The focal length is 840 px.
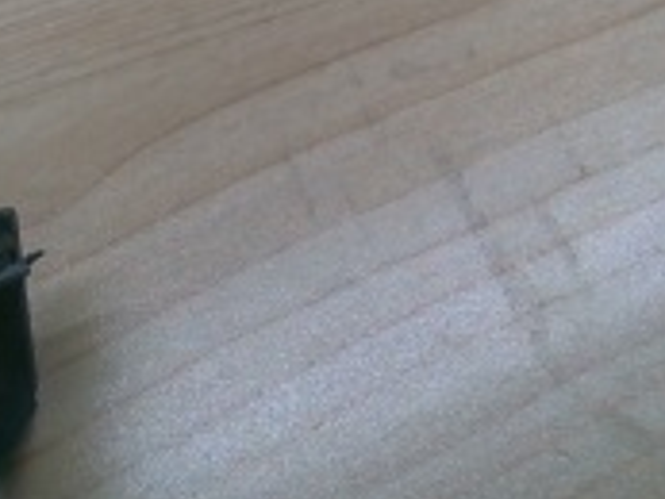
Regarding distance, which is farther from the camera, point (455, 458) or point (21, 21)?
point (21, 21)

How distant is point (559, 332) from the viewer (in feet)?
0.336

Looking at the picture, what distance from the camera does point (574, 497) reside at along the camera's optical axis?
9.5 cm

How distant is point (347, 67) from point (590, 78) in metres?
0.034

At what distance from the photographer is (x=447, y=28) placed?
0.119 metres

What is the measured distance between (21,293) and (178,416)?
2.6cm

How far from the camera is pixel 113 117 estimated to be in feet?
0.375

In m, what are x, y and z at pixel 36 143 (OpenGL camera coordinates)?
(-0.040, 0.015, -0.113)

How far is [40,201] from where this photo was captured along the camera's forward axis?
0.110 meters

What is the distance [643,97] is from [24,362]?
86 mm

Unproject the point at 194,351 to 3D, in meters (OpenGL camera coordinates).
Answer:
(-0.017, -0.012, -0.102)

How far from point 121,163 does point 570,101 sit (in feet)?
0.204

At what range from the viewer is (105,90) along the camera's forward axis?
4.57 inches

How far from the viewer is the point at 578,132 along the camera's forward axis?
11.2 centimetres

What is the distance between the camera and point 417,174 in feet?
0.362

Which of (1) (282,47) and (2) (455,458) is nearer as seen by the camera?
(2) (455,458)

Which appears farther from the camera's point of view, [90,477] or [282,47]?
[282,47]

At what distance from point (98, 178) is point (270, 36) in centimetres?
3.2

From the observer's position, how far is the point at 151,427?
0.099 meters

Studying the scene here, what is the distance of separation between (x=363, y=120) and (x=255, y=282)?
2.7 centimetres

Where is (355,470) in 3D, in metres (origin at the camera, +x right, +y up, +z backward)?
(0.003, -0.025, -0.097)
